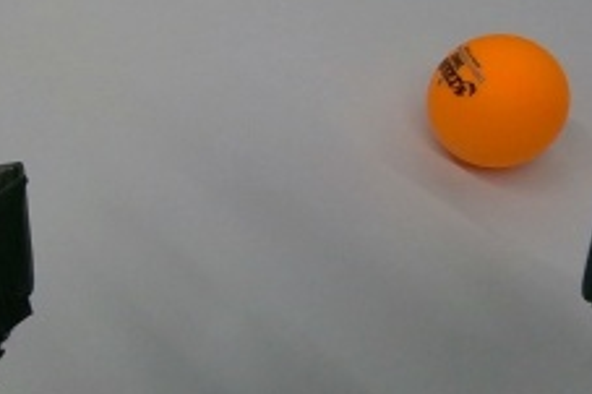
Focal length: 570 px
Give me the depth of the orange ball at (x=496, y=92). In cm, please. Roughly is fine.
Approximately 15 cm.

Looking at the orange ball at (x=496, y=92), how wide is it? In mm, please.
Approximately 38 mm.

